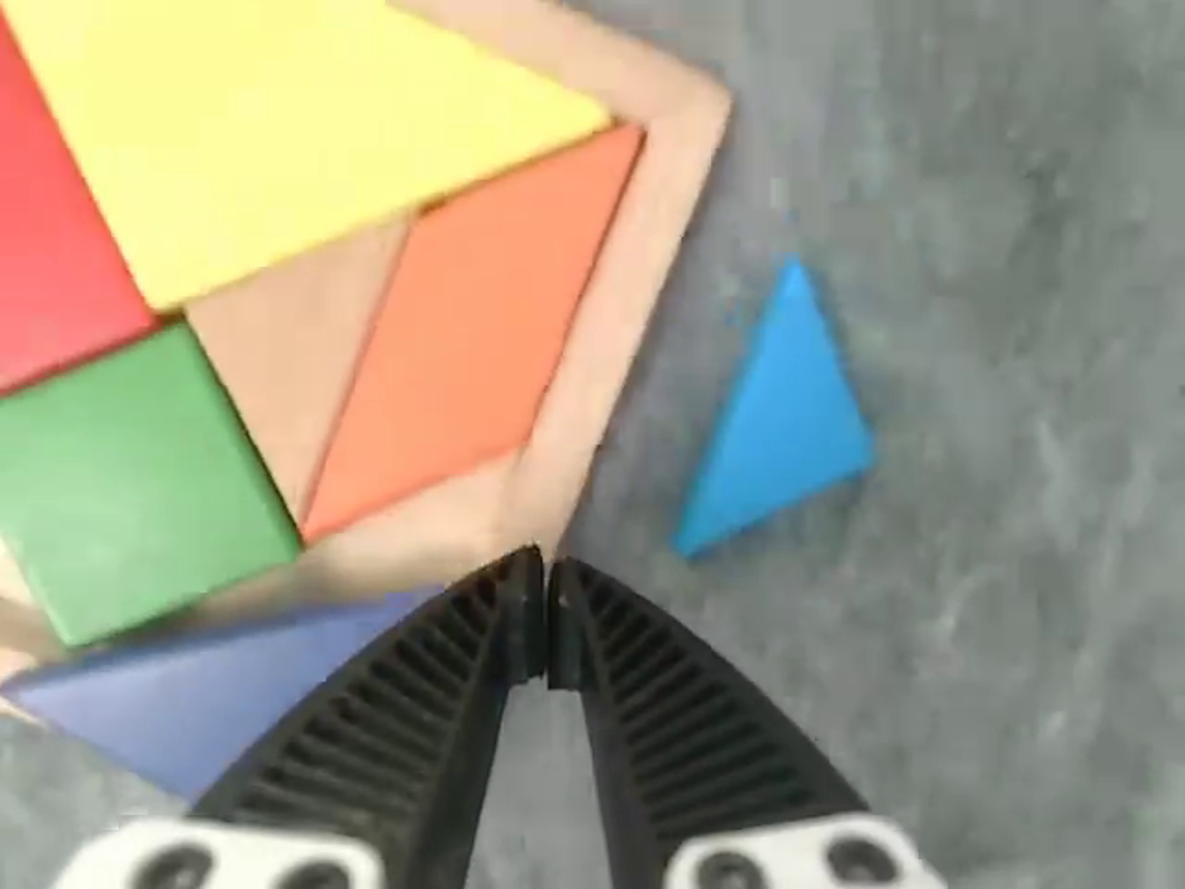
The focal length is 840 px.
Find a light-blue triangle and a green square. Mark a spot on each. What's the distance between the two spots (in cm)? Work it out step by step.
Light-blue triangle: pixel (778, 417), depth ≈ 12.8 cm
Green square: pixel (132, 482), depth ≈ 11.7 cm
Difference across the image ≈ 9.3 cm
Depth difference = 12.8 − 11.7 = 1.1 cm
Distance = √(difference across the image² + depth difference²) = √(9.3² + 1.1²) = 9.4 cm
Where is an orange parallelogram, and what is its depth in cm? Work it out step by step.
Position in the image: (480, 332)
Edge pixels: (382, 299), (555, 365)
Size in the image = √((555 − 382)² + (365 − 299)²) = 185 px
True size ≈ 2.6 cm
Distance = focal length × true size ÷ size in the image = 840 × 2.6 ÷ 185 = 11.8 cm
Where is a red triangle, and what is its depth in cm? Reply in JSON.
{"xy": [58, 258], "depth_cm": 11.2}
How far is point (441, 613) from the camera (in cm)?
10.8
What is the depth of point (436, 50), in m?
0.114
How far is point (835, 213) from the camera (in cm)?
13.3
